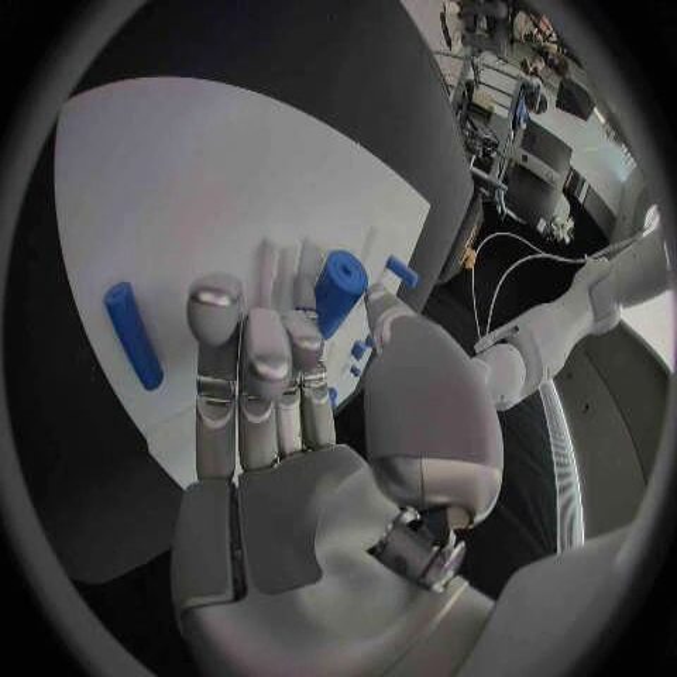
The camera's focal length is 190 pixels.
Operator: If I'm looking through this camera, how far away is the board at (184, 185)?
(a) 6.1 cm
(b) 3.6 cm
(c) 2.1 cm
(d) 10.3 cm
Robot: a
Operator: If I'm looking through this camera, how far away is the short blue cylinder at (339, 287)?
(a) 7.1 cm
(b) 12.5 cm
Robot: b
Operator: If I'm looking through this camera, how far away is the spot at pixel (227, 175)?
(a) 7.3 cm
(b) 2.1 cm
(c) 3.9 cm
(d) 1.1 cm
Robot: a
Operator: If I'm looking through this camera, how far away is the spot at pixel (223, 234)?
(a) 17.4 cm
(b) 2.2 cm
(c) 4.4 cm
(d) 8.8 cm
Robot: d
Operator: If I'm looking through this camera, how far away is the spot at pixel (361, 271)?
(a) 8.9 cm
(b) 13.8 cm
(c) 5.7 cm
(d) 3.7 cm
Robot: b
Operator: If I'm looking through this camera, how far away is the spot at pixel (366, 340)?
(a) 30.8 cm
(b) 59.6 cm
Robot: a
